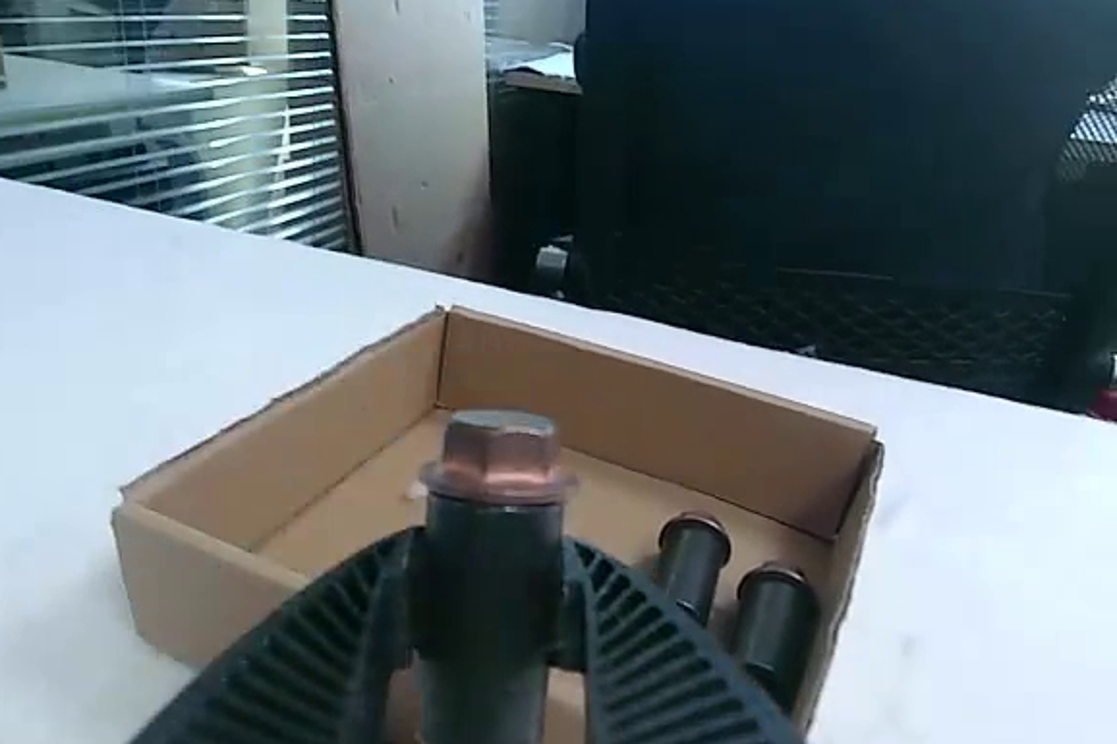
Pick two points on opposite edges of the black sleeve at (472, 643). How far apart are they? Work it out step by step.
Real size ≈ 2.0 cm
Opposite edges: (411, 641), (554, 646)
Size in the image = √((554 − 411)² + (646 − 641)²) = 143 px
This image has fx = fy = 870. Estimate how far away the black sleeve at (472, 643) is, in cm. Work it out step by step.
Distance = focal length × real size ÷ size in the image = 870 × 2.0 ÷ 143 = 12.2 cm
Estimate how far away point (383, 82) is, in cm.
99.7
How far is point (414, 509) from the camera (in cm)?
27.6
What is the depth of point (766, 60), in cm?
63.5
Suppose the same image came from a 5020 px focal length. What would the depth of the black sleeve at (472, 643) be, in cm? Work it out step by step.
Distance = focal length × real size ÷ size in the image = 5020 × 2.0 ÷ 143 = 70.2 cm
